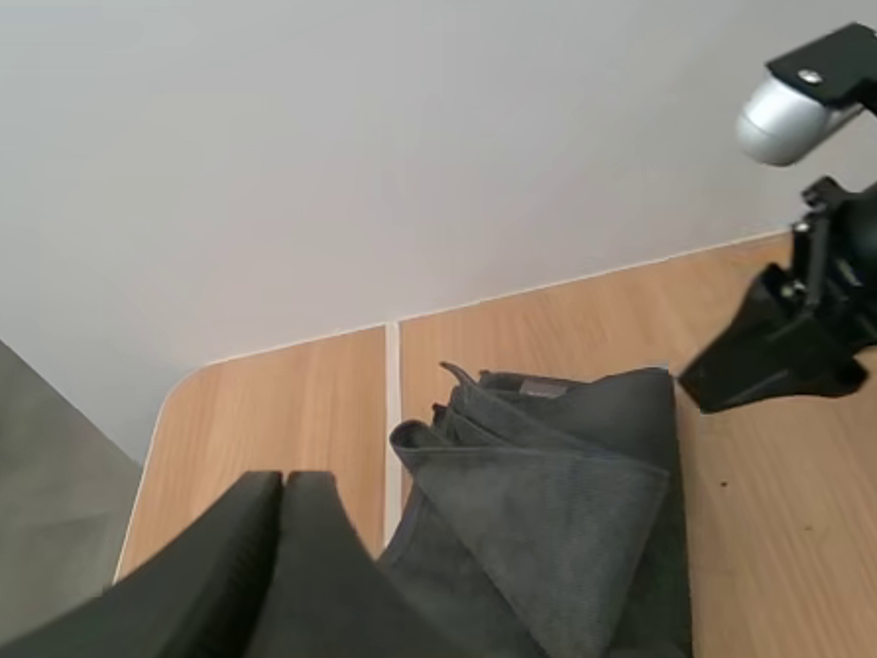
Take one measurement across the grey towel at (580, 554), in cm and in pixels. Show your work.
Real size ≈ 17.9 cm
Endpoints: (388, 549), (685, 557)
Size in the image = sqrt((685 - 388)^2 + (557 - 549)^2) = 297 px
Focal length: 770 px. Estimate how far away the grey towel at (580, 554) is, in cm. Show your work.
Depth = focal length * real size / size in the image = 770 * 17.9 / 297 = 46.4 cm
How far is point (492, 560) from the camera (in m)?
0.437
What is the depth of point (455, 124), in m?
0.504
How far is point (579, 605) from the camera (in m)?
0.396
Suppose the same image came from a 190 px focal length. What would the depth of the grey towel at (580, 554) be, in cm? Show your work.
Depth = focal length * real size / size in the image = 190 * 17.9 / 297 = 11.5 cm
